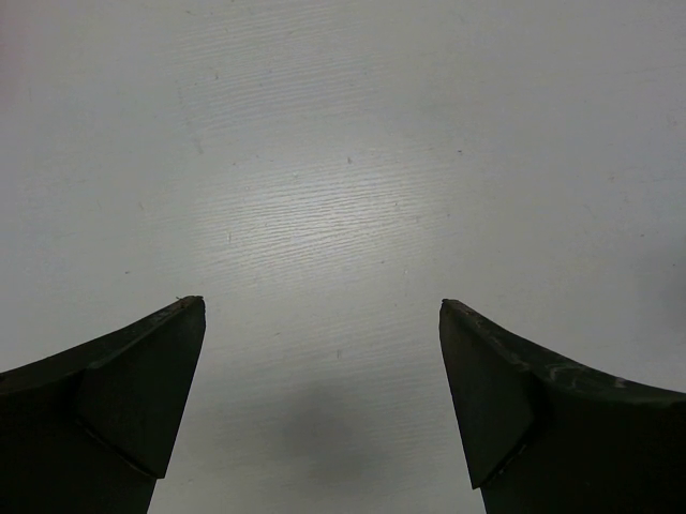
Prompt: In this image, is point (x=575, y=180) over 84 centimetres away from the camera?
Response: no

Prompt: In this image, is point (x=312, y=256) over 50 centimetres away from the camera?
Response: no

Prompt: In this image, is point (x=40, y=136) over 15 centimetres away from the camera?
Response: yes

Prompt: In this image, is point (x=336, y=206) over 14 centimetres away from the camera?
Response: yes

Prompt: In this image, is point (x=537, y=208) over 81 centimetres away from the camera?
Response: no

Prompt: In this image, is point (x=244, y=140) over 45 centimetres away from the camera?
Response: no

